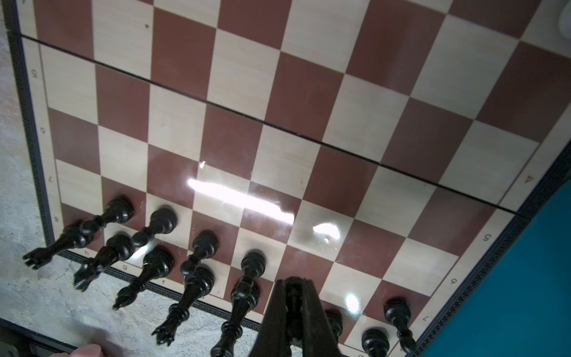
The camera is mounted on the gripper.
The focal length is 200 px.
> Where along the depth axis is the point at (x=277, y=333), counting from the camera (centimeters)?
6.3 cm
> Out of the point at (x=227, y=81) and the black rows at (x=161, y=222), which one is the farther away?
the black rows at (x=161, y=222)
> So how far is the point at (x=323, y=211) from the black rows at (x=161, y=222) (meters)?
0.099 m
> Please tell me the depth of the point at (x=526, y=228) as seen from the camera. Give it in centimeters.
11.3 cm
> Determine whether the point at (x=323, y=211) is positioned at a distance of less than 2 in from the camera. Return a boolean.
false
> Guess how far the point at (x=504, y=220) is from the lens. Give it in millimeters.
104 mm
